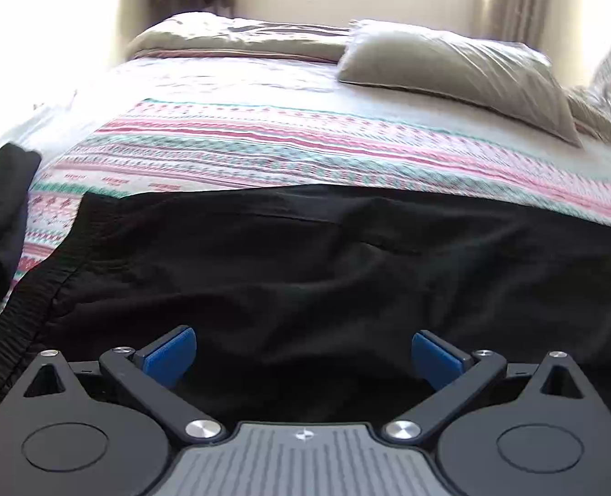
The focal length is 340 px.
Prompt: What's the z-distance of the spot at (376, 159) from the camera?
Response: Depth: 41.6 centimetres.

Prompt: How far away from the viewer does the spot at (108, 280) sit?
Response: I'd say 22.3 centimetres.

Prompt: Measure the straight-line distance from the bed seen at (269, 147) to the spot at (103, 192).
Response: Close to 21.2 centimetres.

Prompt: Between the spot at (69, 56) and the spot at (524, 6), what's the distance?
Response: Roughly 277.9 centimetres.

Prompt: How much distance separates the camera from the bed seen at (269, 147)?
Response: 41.8 centimetres.

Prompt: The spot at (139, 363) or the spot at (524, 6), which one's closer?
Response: Pretty sure it's the spot at (139, 363).

